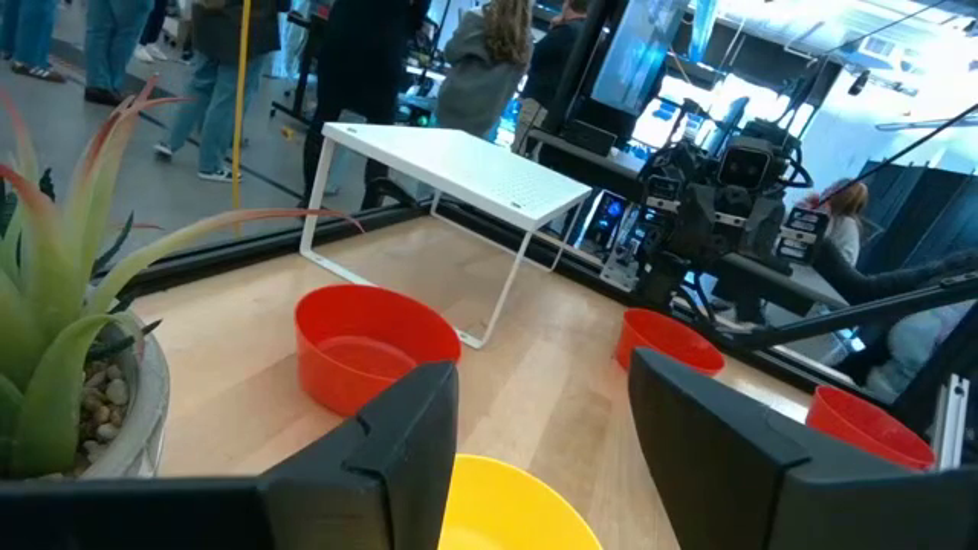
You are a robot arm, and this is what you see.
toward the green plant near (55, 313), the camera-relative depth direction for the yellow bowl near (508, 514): closer
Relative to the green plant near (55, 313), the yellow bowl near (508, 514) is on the right in the image.
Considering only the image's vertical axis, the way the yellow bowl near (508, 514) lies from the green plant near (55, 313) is down.
